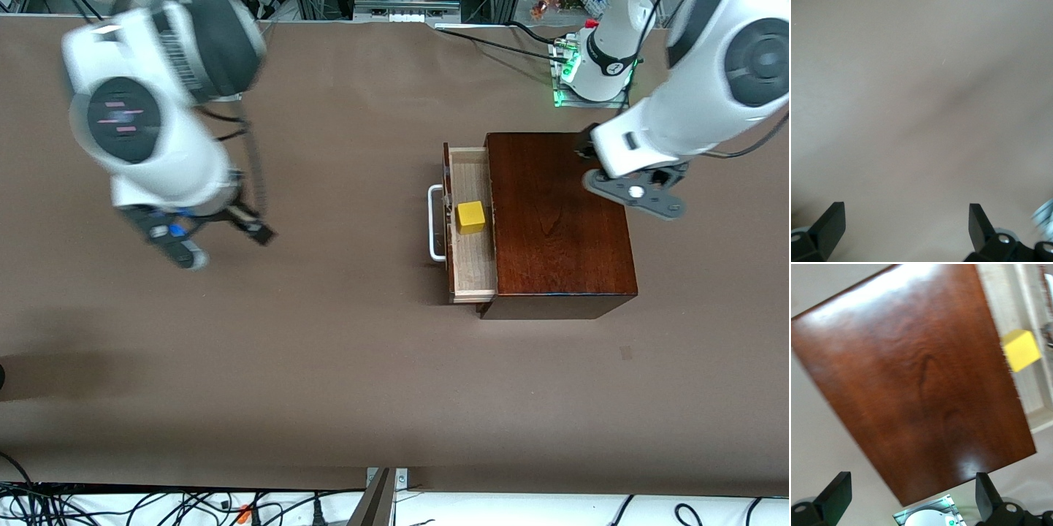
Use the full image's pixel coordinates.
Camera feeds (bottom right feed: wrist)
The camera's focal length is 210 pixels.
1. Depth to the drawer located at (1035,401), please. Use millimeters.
Depth: 406 millimeters.
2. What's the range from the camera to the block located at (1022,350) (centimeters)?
Depth: 33.9 centimeters.
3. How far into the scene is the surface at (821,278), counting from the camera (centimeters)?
The camera is 42.7 centimeters from the surface at (821,278).
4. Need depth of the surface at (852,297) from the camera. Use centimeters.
It's 25.8 centimeters away.
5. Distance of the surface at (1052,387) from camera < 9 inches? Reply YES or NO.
NO
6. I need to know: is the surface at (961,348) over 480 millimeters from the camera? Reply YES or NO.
NO
